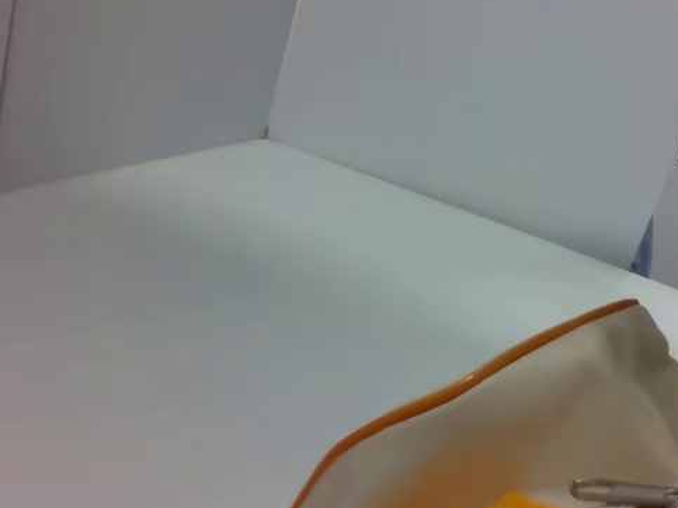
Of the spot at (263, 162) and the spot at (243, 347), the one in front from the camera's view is the spot at (243, 347).
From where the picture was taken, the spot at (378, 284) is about 614 mm away.
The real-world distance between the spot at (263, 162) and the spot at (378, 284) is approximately 263 mm.
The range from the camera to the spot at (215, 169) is 767 mm.
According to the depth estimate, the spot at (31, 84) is 561 mm from the camera.
